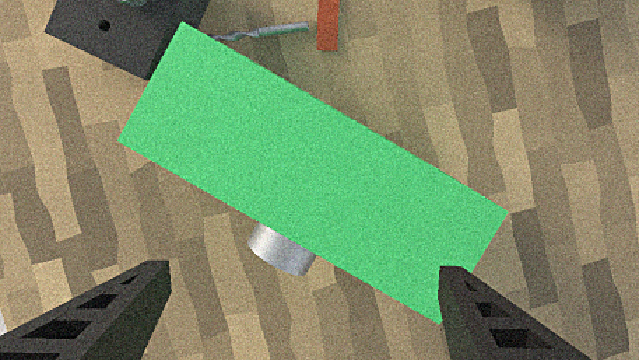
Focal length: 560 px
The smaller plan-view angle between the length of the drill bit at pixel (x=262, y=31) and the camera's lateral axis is 8°.
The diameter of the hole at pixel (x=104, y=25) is 9 millimeters.
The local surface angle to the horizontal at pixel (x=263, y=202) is 0°.
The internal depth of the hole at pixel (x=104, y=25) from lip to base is 12 millimeters.
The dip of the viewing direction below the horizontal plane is 83°.
